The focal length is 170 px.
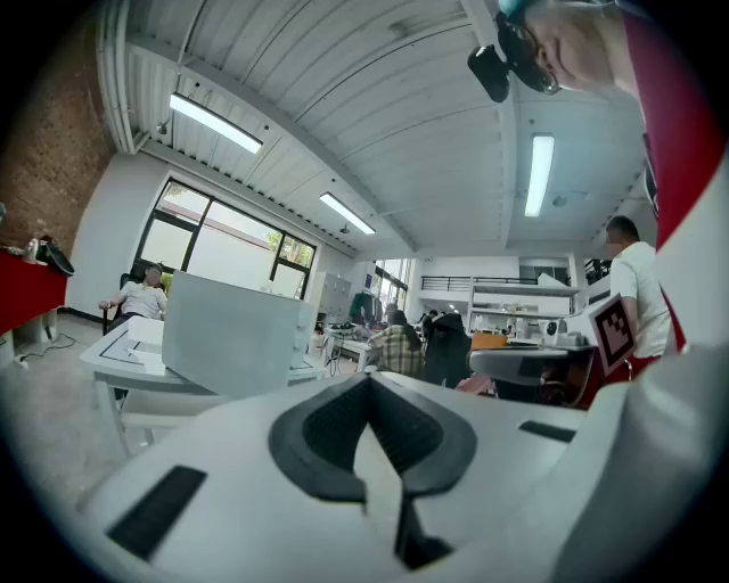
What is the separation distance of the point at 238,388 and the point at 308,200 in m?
3.379

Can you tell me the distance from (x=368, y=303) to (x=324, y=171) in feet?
11.964

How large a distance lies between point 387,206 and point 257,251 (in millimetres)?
2759

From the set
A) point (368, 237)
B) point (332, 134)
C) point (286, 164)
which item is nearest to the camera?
point (332, 134)

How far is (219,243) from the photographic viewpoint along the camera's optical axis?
2.594 metres

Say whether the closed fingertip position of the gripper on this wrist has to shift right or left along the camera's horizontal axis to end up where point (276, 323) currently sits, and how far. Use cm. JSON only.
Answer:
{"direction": "left", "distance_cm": 18.3}

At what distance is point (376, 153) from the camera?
1731 millimetres

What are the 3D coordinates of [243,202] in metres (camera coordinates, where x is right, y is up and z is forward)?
(-2.333, 1.698, 2.658)

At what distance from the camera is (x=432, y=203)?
8.064 ft

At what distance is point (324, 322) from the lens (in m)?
3.745

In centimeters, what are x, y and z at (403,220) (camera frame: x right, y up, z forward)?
(73.0, 134.5, 309.0)

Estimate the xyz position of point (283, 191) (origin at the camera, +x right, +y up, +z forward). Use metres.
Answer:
(-1.497, 1.804, 2.696)

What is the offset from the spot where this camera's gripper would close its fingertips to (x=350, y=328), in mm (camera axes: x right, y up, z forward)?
(-165, -338, 1633)

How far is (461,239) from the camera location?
333.1cm

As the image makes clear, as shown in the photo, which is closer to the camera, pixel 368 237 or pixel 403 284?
pixel 368 237

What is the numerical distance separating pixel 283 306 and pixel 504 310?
3154 millimetres

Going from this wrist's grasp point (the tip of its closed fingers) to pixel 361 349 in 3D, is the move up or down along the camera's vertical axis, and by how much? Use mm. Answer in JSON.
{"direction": "down", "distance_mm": 473}

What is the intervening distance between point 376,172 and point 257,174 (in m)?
1.957

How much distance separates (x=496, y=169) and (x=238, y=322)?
8.776ft

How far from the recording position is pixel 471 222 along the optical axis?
269.0 cm

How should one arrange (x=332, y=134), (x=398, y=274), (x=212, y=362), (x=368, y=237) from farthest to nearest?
(x=398, y=274) → (x=368, y=237) → (x=332, y=134) → (x=212, y=362)

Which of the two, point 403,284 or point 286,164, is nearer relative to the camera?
point 286,164

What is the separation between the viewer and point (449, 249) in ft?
11.805

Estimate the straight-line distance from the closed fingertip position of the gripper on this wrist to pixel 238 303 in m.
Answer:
0.326

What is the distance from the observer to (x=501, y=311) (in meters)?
2.353

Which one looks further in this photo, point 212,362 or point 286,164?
point 286,164

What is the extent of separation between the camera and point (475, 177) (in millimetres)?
1734
